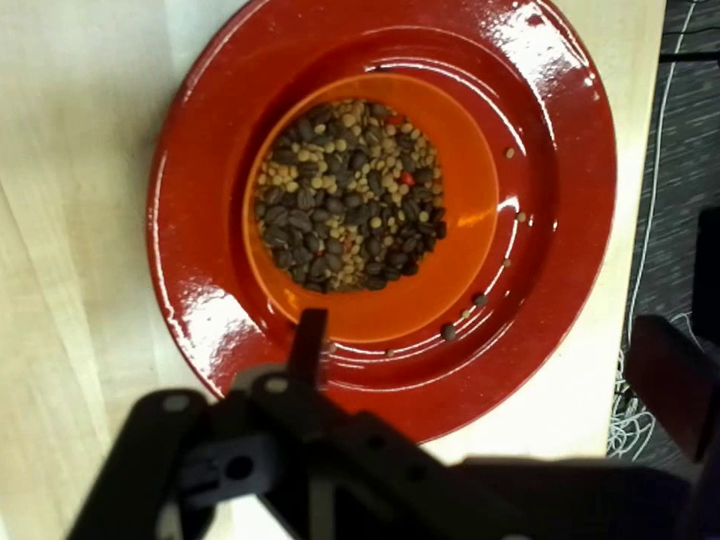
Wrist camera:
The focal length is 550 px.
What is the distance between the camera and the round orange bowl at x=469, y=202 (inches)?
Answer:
about 11.4 in
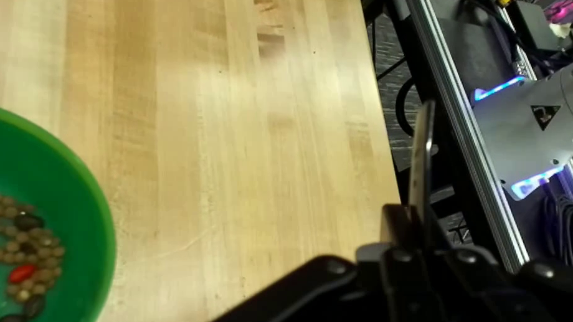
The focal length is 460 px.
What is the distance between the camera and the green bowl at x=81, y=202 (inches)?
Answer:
about 8.2 in
